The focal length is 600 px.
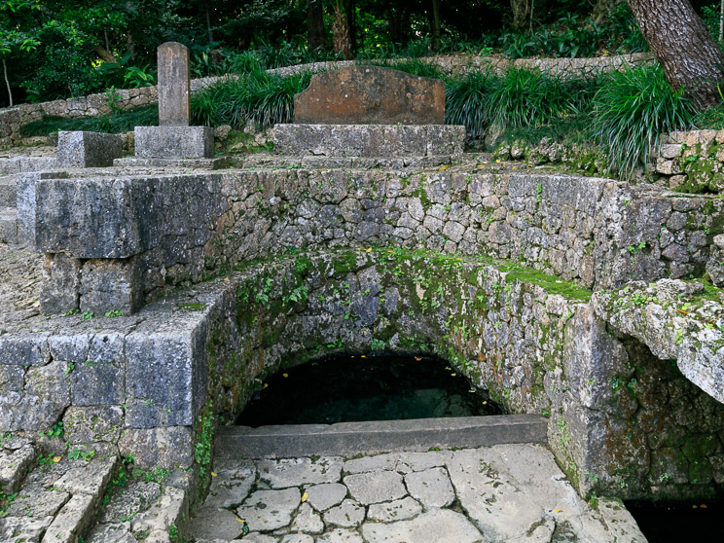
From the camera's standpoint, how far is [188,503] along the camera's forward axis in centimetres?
320

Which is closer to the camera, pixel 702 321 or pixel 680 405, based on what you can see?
pixel 702 321

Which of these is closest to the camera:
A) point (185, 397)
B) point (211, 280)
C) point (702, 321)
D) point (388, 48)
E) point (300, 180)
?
point (702, 321)

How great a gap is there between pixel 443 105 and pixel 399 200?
1.43m

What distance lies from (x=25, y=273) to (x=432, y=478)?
319 centimetres

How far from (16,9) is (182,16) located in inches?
151

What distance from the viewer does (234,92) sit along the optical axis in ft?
24.5

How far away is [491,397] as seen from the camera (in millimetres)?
4898

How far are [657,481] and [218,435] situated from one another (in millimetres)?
2817

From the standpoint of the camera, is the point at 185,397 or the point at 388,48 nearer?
the point at 185,397

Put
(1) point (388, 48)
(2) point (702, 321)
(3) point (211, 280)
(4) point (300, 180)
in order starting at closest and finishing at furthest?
(2) point (702, 321)
(3) point (211, 280)
(4) point (300, 180)
(1) point (388, 48)

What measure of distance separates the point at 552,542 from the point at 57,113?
26.4 ft

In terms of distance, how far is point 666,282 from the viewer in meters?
3.09

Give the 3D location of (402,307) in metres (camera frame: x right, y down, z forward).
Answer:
(0.40, 0.36, 5.79)

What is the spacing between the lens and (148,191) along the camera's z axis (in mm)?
3736

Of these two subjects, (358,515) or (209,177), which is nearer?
(358,515)

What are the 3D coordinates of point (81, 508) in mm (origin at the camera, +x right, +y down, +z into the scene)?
(-1309, 1107, 2782)

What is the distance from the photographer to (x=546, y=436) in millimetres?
4100

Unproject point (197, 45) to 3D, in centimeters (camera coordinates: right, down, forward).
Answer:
(-277, -381, 1024)

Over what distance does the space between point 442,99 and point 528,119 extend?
0.97 meters

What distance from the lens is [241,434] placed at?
399 centimetres

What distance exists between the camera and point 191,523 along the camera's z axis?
3.25 meters

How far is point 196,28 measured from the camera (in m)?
10.6
